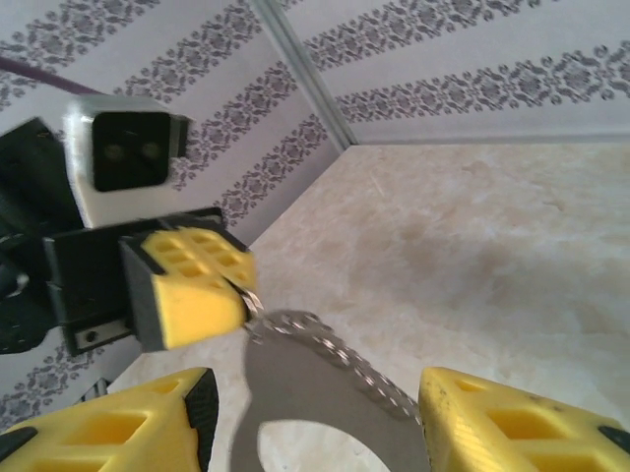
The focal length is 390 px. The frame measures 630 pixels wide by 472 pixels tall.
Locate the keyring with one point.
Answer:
(315, 359)

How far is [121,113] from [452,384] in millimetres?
178

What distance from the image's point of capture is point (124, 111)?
0.179 m

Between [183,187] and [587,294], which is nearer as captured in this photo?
[587,294]

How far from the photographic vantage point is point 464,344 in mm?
385

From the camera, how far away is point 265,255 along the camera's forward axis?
741mm

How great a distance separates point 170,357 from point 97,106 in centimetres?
57.5

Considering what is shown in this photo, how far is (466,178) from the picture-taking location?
1.884ft

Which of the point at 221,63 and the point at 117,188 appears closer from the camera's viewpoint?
the point at 117,188

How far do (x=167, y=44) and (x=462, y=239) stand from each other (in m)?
0.615

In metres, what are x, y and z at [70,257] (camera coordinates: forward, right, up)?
(0.182, -0.116, -0.008)

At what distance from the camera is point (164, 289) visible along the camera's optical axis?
0.160m

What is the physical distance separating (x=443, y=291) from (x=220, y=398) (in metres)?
0.324

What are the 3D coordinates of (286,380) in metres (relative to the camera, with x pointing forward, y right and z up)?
(0.168, -0.012, -0.061)

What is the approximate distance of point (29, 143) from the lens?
227 mm

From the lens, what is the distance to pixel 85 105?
0.571ft

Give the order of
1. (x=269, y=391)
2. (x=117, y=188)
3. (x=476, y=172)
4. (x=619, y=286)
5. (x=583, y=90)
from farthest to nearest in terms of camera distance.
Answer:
(x=476, y=172) → (x=583, y=90) → (x=619, y=286) → (x=117, y=188) → (x=269, y=391)

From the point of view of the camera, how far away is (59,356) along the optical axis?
69.4cm
